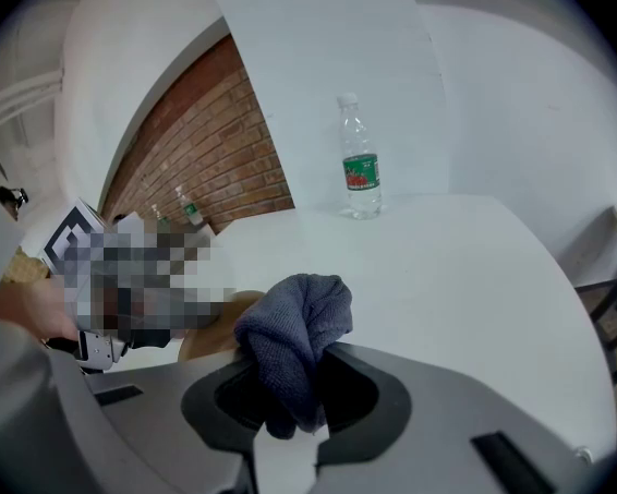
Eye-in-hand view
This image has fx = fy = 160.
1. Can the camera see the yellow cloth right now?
nope
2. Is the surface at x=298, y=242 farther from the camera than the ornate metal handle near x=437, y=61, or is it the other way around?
This image doesn't seem to have an ornate metal handle in it.
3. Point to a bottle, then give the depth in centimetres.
x=359, y=163, 26 centimeters
